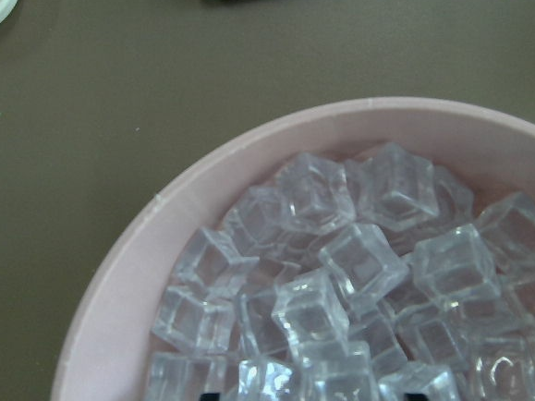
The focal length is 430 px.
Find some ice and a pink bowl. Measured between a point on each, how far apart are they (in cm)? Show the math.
Ice: at (418, 378), depth ≈ 15.0 cm
Pink bowl: at (498, 151), depth ≈ 13.6 cm
Difference in the image plane ≈ 8.1 cm
Depth difference = 15.0 - 13.6 = 1.4 cm
Distance = √(difference in the image plane² + depth difference²) = √(8.1² + 1.4²) = 8.2 cm
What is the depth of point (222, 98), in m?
0.228
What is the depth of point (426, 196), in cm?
15.5
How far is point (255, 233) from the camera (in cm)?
16.1
